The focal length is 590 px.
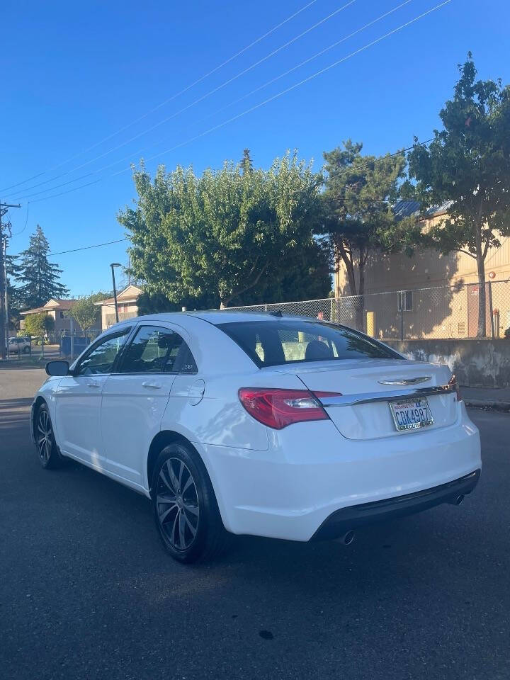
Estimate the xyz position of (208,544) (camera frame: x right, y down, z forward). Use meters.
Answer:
(-0.28, 1.21, 3.49)

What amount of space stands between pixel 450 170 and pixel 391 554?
46.4 feet

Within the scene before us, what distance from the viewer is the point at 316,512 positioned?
10.0 feet

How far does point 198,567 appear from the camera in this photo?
364cm

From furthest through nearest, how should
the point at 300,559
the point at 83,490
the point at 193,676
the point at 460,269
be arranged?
the point at 460,269 → the point at 83,490 → the point at 300,559 → the point at 193,676

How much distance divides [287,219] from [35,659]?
2063 centimetres

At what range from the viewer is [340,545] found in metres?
4.00

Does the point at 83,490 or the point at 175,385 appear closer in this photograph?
the point at 175,385

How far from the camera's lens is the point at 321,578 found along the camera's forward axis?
11.4 feet

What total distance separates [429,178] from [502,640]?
1528cm

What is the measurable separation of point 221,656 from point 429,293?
13.3m

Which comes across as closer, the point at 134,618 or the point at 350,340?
the point at 134,618

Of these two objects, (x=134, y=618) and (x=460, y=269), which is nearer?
(x=134, y=618)

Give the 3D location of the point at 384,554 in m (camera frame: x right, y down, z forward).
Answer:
(0.84, 1.39, 3.80)

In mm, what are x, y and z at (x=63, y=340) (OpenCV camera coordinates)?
(-9907, 18, 30406)

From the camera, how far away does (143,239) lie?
1028 inches

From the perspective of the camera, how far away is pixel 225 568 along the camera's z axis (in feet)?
12.0

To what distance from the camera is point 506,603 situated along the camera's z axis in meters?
3.12

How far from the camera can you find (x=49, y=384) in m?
6.05

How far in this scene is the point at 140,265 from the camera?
86.5 ft

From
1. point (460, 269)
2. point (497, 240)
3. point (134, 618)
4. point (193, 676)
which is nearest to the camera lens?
point (193, 676)

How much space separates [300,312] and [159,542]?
13519 millimetres

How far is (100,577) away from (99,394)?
1.66 meters
